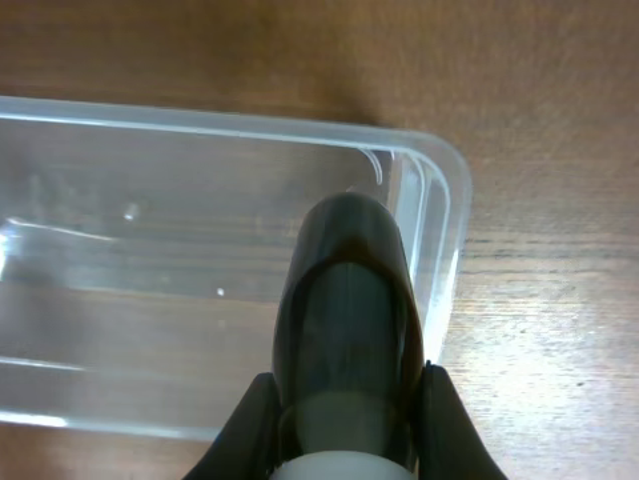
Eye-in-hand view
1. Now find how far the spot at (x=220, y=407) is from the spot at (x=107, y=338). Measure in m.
Approximately 0.091 m
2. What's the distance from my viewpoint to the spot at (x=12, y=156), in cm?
Approximately 24.6 cm
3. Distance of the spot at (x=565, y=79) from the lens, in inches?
Approximately 8.6 in
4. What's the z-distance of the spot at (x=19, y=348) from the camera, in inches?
Approximately 11.6 in
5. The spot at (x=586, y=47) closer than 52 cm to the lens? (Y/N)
Y
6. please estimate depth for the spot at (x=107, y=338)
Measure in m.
Approximately 0.289 m
